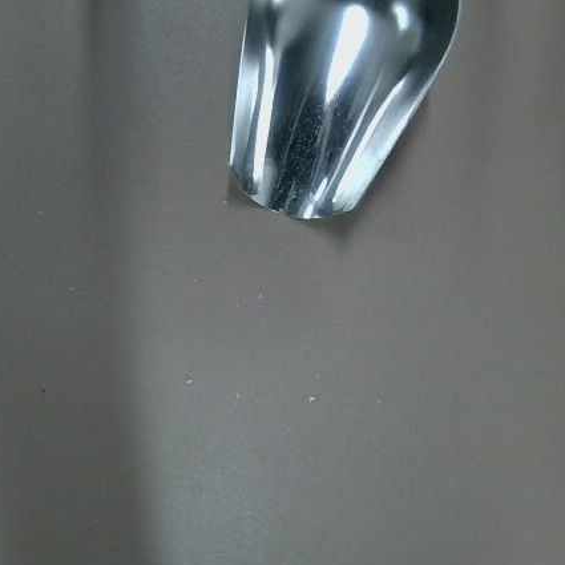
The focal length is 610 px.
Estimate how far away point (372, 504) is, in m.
0.343
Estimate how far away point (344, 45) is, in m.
0.298
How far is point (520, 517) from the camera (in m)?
0.345
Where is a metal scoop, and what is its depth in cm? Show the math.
Position in the image: (342, 56)
Edge pixels: (239, 79), (419, 103)
Size in the image = sqrt((419 - 239)^2 + (103 - 79)^2) = 182 px
Real size ≈ 8.9 cm
Distance = focal length * real size / size in the image = 610 * 8.9 / 182 = 29.8 cm
